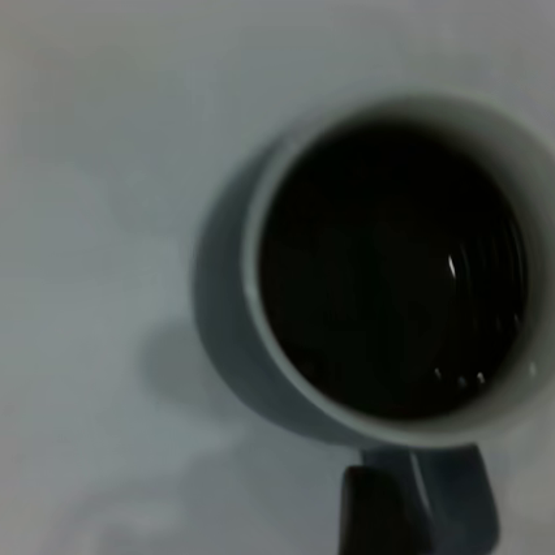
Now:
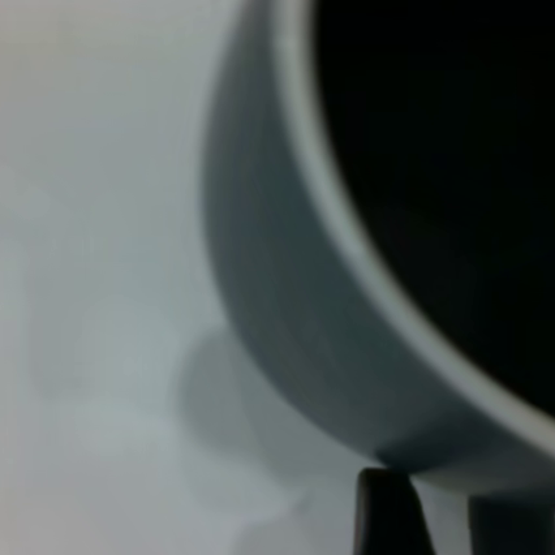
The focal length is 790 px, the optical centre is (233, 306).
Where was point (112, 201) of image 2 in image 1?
[137, 157]
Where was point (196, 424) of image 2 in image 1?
[194, 297]
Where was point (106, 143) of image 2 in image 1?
[131, 120]
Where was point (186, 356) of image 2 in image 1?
[187, 255]
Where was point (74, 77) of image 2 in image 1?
[110, 78]
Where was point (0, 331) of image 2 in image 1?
[69, 241]
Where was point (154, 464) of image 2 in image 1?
[169, 322]
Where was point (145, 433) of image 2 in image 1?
[163, 303]
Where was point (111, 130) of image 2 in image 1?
[134, 112]
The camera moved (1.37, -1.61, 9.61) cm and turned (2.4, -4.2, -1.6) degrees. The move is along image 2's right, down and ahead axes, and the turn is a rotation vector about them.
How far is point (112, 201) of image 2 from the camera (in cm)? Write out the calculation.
In image 1: (137, 157)
Lens distortion: small
Without the rotation = (137, 157) rotated by (-2.4, 4.2, 1.6) degrees = (199, 190)
Parallax in x = 199 - 112 = 87 px
Pixels from centre = 199 - 233 = -34 px
Depth = (focal length * move right - pixels from centre * move ahead) / parallax = (790 * 1.37 - (-34) * 9.61) / 87 = (1082.3 - (-326.74)) / 87 = 1409.04 / 87 = 16.2 cm
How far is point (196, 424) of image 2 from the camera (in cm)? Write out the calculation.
In image 1: (194, 297)
Lens distortion: small
Without the rotation = (194, 297) rotated by (-2.4, 4.2, 1.6) degrees = (252, 330)
Parallax in y = 330 - 424 = -94 px
Pixels from centre = 330 - 306 = 24 px
Depth = (focal length * move down - pixels from centre * move ahead) / parallax = (790 * (-1.61) - 24 * 9.61) / (-94) = (-1271.9 - 230.64) / (-94) = -1502.54 / (-94) = 16.0 cm
